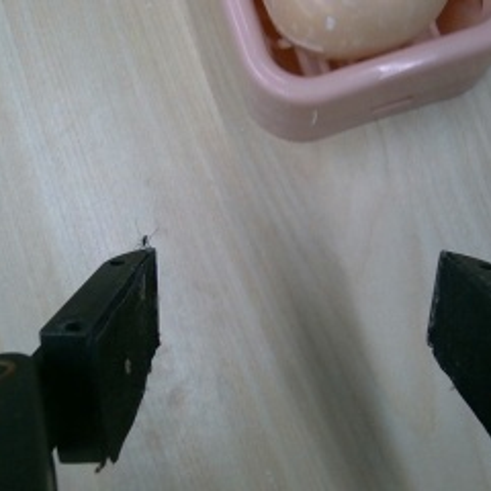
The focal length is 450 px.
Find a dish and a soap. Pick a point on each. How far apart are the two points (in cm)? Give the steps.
Dish: at (350, 97), depth ≈ 12.5 cm
Soap: at (350, 23), depth ≈ 11.7 cm
Gap across the image ≈ 1.7 cm
Depth gap = 12.5 − 11.7 = 0.8 cm
Total distance = √(gap across the image² + depth gap²) = √(1.7² + 0.8²) = 1.9 cm
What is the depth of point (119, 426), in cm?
7.4
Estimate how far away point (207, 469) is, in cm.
15.6
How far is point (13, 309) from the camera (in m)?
0.16
